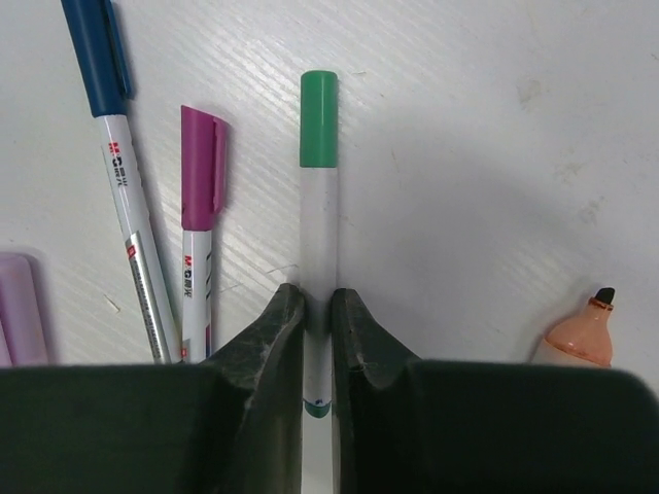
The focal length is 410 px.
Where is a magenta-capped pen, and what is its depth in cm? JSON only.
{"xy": [204, 131], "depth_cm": 13.2}
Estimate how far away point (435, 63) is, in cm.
13.2
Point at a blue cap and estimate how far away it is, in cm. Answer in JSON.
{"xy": [90, 18], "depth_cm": 12.8}
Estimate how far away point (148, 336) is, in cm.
15.1
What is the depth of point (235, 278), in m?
0.152
